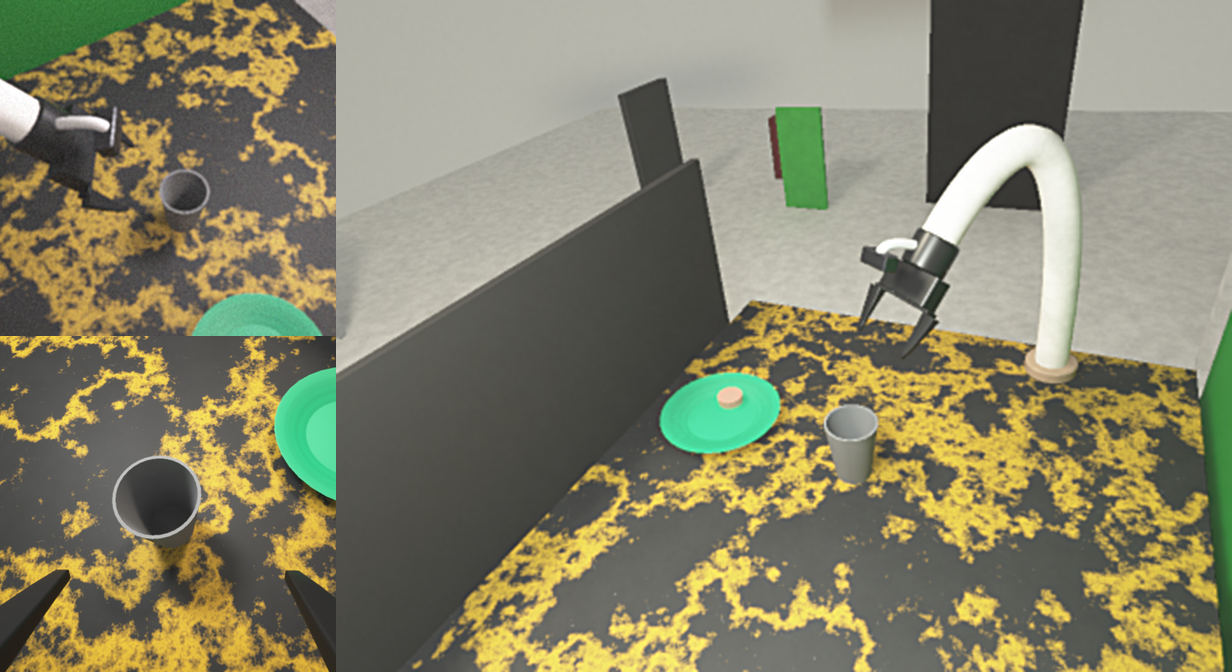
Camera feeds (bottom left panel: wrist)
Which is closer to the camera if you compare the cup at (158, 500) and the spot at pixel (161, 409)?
The cup at (158, 500), it seems.

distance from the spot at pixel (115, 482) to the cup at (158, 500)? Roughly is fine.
roughly 8 centimeters

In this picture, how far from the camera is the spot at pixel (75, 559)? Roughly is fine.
The camera is 33 centimeters from the spot at pixel (75, 559).

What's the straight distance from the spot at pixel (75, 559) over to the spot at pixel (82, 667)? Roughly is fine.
Estimated: 12 centimeters.

